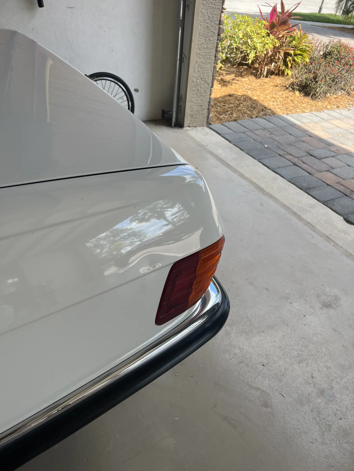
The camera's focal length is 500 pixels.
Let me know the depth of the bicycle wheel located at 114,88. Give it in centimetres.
507 centimetres or so.

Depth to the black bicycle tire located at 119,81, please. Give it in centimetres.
Around 485 centimetres.

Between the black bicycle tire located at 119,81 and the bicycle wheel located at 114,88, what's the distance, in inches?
9 inches

